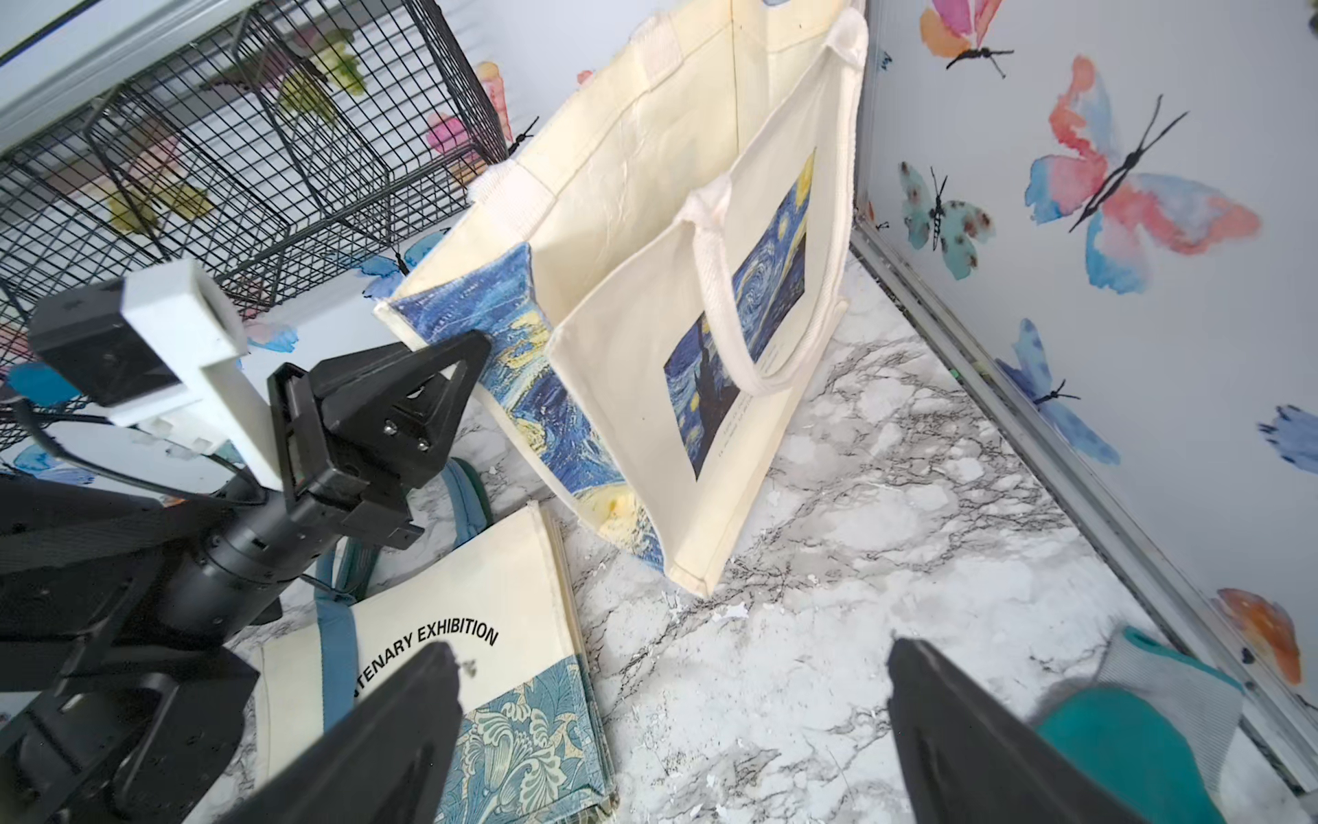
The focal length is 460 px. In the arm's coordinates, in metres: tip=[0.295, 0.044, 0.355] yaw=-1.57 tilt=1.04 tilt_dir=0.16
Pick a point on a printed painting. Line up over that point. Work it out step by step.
Printed painting: pixel (702, 390)
Going straight down, the gripper lands at: (777, 708)
Offset right in the image ≈ -0.016 m
Offset up in the image ≈ 0.166 m
Image right, in the arm's axes = (cos(yaw), sin(yaw)) = (cos(-1.57), sin(-1.57)) = (0.001, -1.000)
Image up, in the arm's axes = (-sin(yaw), cos(yaw)) = (1.000, 0.001)
Move = offset right × image right + offset up × image up = -0.016 × (0.001, -1.000) + 0.166 × (1.000, 0.001) = (0.166, 0.016) m
Goal = tip + move = (0.295, 0.044) + (0.166, 0.016) = (0.461, 0.060) m
Length of the move = √(0.166² + 0.016²) = 0.167 m
Lined up already (within 0.02 m)? 0.167 ≥ 0.02, so no
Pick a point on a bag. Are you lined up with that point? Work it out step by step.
Bag: pixel (633, 267)
Going straight down, the gripper lands at: (777, 708)
Offset right in the image ≈ -0.024 m
Offset up in the image ≈ 0.151 m
Image right, in the arm's axes = (cos(yaw), sin(yaw)) = (cos(-1.57), sin(-1.57)) = (0.001, -1.000)
Image up, in the arm's axes = (-sin(yaw), cos(yaw)) = (1.000, 0.001)
Move = offset right × image right + offset up × image up = -0.024 × (0.001, -1.000) + 0.151 × (1.000, 0.001) = (0.151, 0.024) m
Goal = tip + move = (0.295, 0.044) + (0.151, 0.024) = (0.446, 0.068) m
Length of the move = √(0.151² + 0.024²) = 0.153 m
Lined up (within 0.02 m)? 0.153 ≥ 0.02, so no
